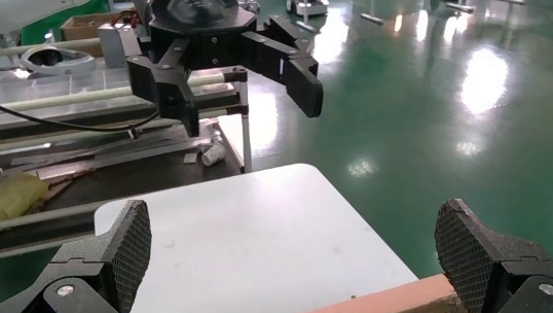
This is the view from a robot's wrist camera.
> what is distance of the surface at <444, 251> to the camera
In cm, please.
About 14.4 cm from the camera.
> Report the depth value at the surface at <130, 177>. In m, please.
1.632 m from the camera.
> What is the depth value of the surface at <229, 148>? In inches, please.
Somewhere near 68.9 in.
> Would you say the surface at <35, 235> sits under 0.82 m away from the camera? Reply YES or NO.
NO
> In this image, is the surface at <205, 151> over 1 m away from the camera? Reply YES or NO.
YES
